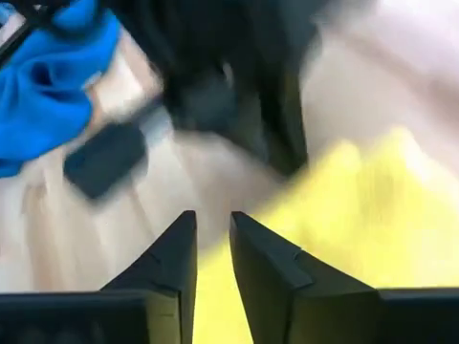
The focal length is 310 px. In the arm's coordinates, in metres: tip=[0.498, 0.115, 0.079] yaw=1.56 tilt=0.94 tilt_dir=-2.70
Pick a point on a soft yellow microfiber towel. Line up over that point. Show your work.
Soft yellow microfiber towel: pixel (378, 211)
Where the gripper would land: (287, 262)
Gap right in the picture ≈ 0.050 m
Gap up in the picture ≈ 0.013 m
Picture right, in the arm's axes = (cos(yaw), sin(yaw)) = (cos(1.56), sin(1.56)) = (0.011, 1.000)
Picture up, in the arm's axes = (-sin(yaw), cos(yaw)) = (-1.000, 0.011)
Move = gap right × picture right + gap up × picture up = 0.050 × (0.011, 1.000) + 0.013 × (-1.000, 0.011) = (-0.012, 0.050) m
Target = tip + move = (0.498, 0.115) + (-0.012, 0.050) = (0.486, 0.165) m
Distance to move = √((-0.012)² + 0.050²) = 0.051 m
Lined up before moving (within 0.02 m)? 0.051 ≥ 0.02, so no
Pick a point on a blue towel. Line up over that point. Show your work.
Blue towel: pixel (35, 103)
Where the gripper would land: (287, 262)
Gap right in the picture ≈ -0.241 m
Gap up in the picture ≈ 0.182 m
Picture right, in the arm's axes = (cos(yaw), sin(yaw)) = (cos(1.56), sin(1.56)) = (0.011, 1.000)
Picture up, in the arm's axes = (-sin(yaw), cos(yaw)) = (-1.000, 0.011)
Move = gap right × picture right + gap up × picture up = -0.241 × (0.011, 1.000) + 0.182 × (-1.000, 0.011) = (-0.185, -0.239) m
Target = tip + move = (0.498, 0.115) + (-0.185, -0.239) = (0.313, -0.124) m
Distance to move = √((-0.185)² + (-0.239)²) = 0.302 m
Lined up before moving (within 0.02 m)? 0.302 ≥ 0.02, so no
